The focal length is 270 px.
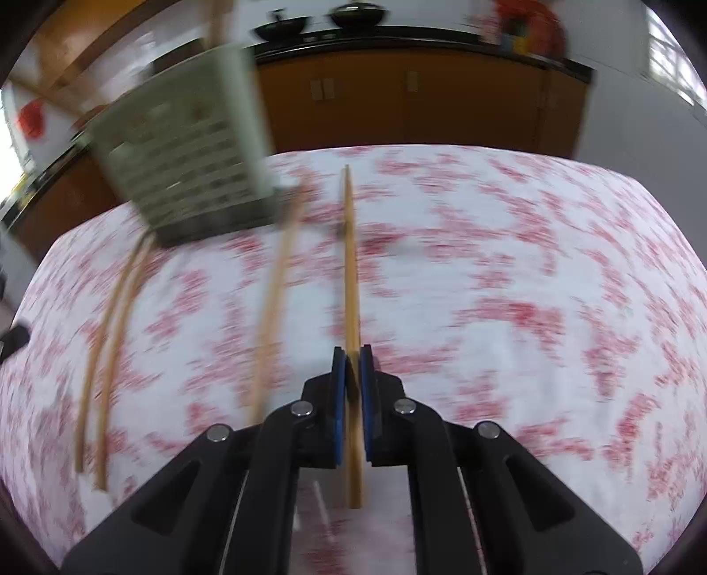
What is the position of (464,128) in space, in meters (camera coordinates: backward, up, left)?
(-1.147, 0.835, -0.583)

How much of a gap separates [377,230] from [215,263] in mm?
124

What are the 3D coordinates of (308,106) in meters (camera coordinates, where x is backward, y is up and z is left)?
(-1.059, 0.855, 0.206)

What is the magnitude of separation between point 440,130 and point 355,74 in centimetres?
51.4

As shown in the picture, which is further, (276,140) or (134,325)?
(276,140)

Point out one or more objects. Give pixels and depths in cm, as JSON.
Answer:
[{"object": "holder", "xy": [185, 150], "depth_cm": 14.4}]

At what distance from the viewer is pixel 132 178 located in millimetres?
147

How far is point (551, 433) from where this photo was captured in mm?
94

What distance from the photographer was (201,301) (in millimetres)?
164

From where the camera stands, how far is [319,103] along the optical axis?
105.0 cm

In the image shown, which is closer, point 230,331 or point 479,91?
point 230,331

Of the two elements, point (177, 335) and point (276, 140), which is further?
point (276, 140)

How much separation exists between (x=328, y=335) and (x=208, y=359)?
72 mm

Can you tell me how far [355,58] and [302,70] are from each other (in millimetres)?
239

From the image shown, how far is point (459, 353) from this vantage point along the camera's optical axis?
0.423 ft

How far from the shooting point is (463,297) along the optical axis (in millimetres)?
150

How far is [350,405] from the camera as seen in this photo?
0.379 feet

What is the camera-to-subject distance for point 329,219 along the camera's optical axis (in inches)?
8.06
